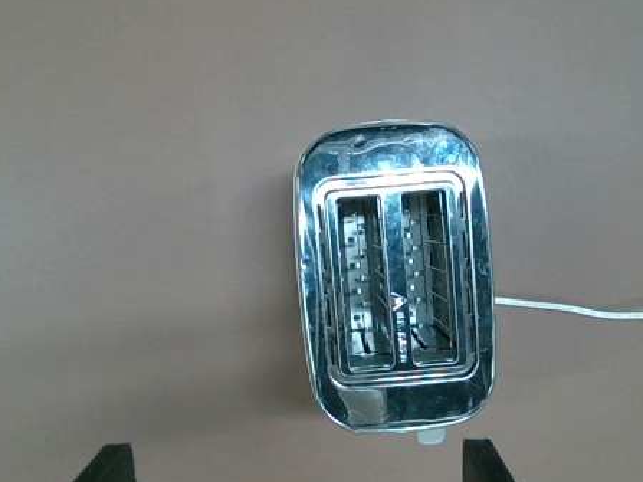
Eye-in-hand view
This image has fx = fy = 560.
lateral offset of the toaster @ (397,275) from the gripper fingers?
Right: 6 cm
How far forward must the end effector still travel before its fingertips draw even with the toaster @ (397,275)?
28 cm
